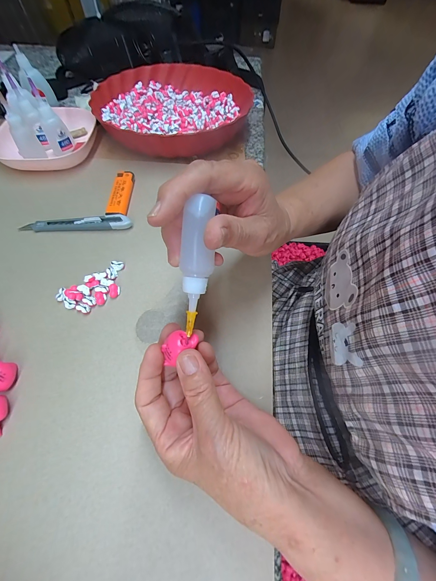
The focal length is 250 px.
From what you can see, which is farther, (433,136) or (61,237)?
(61,237)

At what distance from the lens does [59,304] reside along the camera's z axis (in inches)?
10.20

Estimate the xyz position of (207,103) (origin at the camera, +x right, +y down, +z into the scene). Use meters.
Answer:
(-0.019, -0.343, 0.461)

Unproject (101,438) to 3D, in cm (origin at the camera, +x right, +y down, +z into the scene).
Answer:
(-9.4, 11.9, 20.2)

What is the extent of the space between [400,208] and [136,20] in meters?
0.695

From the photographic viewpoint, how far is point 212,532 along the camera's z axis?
0.177 m

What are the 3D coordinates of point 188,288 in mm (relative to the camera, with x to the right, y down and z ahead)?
(-19, -2, 167)

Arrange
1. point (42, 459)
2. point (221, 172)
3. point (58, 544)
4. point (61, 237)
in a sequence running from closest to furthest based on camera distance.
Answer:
point (221, 172), point (58, 544), point (42, 459), point (61, 237)

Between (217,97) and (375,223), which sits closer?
(375,223)

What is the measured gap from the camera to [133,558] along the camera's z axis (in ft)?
0.552

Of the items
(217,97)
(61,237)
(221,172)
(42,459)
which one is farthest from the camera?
(217,97)

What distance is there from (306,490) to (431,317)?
125 millimetres

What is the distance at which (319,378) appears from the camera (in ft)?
0.876

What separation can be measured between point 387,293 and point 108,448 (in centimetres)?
23.0

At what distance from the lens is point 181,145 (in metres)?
0.345

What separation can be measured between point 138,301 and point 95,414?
11.0 cm

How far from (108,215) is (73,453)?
0.814ft

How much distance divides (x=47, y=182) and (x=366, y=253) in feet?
1.369

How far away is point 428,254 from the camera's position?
0.433 ft

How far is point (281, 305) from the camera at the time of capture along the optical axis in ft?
1.161

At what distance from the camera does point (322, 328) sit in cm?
22.4

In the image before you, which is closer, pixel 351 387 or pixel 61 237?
pixel 351 387

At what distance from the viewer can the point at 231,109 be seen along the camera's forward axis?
43.6 centimetres
